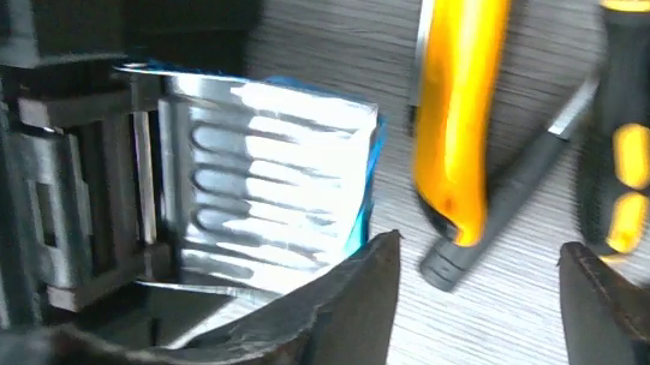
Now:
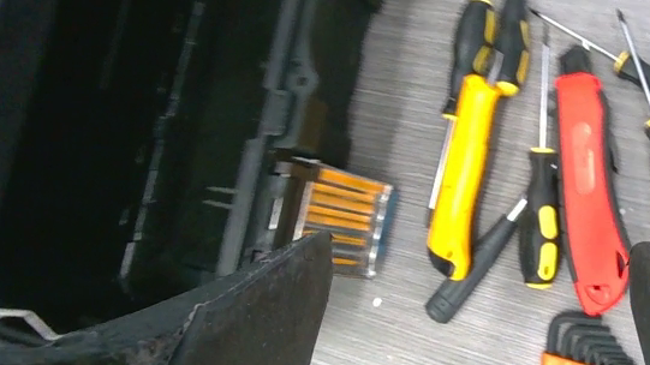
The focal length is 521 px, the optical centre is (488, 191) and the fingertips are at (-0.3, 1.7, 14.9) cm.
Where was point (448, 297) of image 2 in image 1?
[453, 258]
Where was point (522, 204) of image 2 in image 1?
[582, 102]
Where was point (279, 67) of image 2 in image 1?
out of view
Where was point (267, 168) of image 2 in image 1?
[6, 116]
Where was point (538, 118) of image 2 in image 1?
out of view
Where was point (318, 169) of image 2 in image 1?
[156, 82]
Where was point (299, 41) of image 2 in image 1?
out of view
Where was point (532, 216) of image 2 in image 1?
[602, 145]
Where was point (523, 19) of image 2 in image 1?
out of view
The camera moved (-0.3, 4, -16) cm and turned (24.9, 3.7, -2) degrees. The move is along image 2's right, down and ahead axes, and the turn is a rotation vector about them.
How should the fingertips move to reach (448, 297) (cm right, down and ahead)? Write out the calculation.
Same point in image 1: (453, 258)
Lens distortion: small
Corrected for the turn = (453, 258) rotated by (-24.9, -3.7, 2) degrees = (402, 519)
Disparity in y = 519 - 297 = 222 px
Pixels from centre = 519 - 191 = 328 px
Depth = (focal length * move down - pixels from centre * move ahead) / disparity = (521 * 4 - 328 * (-16)) / 222 = (2084 - (-5248)) / 222 = 7332 / 222 = 33.0 cm
Right of the camera = (x - centre x) * depth / focal length = (448 - 488) * 33.0 / 521 = -2.5 cm
Down from the camera = (y - centre y) * depth / focal length = (297 - 191) * 33.0 / 521 = 6.7 cm
Offset = (right, down, depth) - fingertips = (-2.5, 6.7, 33.0) - (-0.3, 1.7, 14.9) = (-2.2, 5.0, 18.1) cm
Between the fingers? no
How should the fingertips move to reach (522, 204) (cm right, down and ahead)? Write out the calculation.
Same point in image 1: (582, 102)
Lens distortion: small
Corrected for the turn = (582, 102) rotated by (-24.9, -3.7, 2) degrees = (548, 335)
Disparity in y = 335 - 204 = 131 px
Pixels from centre = 335 - 191 = 144 px
Depth = (focal length * move down - pixels from centre * move ahead) / disparity = (521 * 4 - 144 * (-16)) / 131 = (2084 - (-2304)) / 131 = 4388 / 131 = 33.5 cm
Right of the camera = (x - centre x) * depth / focal length = (522 - 488) * 33.5 / 521 = 2.2 cm
Down from the camera = (y - centre y) * depth / focal length = (204 - 191) * 33.5 / 521 = 0.8 cm
Offset = (right, down, depth) - fingertips = (2.2, 0.8, 33.5) - (-0.3, 1.7, 14.9) = (2.5, -0.9, 18.6) cm
Between the fingers? no
